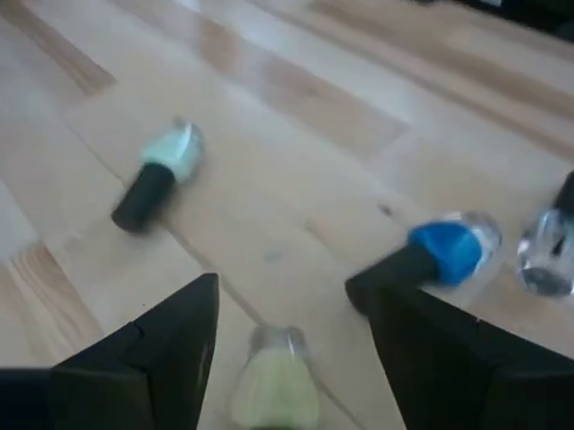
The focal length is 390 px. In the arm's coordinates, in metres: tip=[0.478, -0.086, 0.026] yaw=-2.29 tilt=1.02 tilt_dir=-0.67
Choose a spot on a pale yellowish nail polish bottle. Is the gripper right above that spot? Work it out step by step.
Pale yellowish nail polish bottle: at (275, 373)
Going straight down, the gripper lands at: (299, 342)
Offset right in the picture ≈ -0.009 m
Offset up in the picture ≈ -0.016 m
Picture right, in the arm's axes = (cos(yaw), sin(yaw)) = (cos(-2.29), sin(-2.29)) = (-0.659, -0.752)
Picture up, in the arm's axes = (-sin(yaw), cos(yaw)) = (0.752, -0.659)
Move = offset right × picture right + offset up × picture up = -0.009 × (-0.659, -0.752) + (-0.016) × (0.752, -0.659) = (-0.006, 0.017) m
New position = tip + move = (0.478, -0.086) + (-0.006, 0.017) = (0.472, -0.069) m
Distance to move = √((-0.006)² + 0.017²) = 0.018 m
Lined up (within 0.02 m)? 0.018 < 0.02, so yes
